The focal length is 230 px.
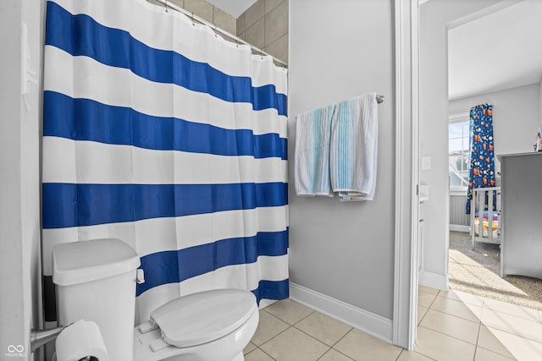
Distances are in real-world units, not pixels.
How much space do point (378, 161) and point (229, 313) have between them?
44.0 inches

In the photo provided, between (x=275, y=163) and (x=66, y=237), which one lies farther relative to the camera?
(x=275, y=163)

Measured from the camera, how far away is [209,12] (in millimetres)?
2084

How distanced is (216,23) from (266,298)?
2438 mm

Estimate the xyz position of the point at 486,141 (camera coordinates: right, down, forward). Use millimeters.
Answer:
(3731, -674, 3959)

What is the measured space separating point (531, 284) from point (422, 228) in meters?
1.05

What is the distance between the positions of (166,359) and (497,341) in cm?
175

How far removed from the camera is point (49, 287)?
837 millimetres

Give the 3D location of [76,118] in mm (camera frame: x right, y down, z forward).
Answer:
(-775, -247, 912)

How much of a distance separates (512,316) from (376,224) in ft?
3.95

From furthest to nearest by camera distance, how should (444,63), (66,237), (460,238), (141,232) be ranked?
(460,238), (444,63), (141,232), (66,237)

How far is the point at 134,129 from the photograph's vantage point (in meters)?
1.08

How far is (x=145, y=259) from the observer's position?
3.57 ft

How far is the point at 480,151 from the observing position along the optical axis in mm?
3979

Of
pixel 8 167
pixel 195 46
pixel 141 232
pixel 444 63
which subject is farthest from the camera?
pixel 444 63

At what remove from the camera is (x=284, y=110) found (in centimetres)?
176

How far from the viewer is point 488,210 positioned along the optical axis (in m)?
2.91

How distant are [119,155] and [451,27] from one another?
8.88ft

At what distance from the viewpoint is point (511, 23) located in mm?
2336

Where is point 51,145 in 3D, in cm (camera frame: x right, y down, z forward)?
(-80, -13, 83)

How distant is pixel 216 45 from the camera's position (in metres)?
1.40

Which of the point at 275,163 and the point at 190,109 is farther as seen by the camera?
the point at 275,163

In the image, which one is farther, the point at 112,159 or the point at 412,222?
the point at 412,222
